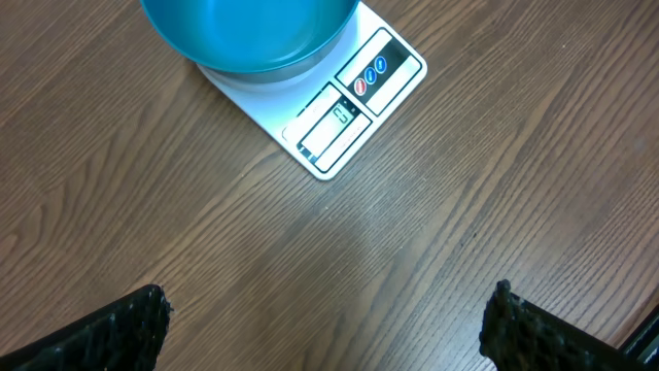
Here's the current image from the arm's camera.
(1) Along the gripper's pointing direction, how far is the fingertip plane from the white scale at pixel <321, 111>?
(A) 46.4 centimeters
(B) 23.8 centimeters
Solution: (B) 23.8 centimeters
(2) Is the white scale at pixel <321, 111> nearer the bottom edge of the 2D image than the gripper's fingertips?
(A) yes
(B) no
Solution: (B) no
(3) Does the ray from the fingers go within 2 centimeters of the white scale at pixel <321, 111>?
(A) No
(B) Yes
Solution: (B) Yes
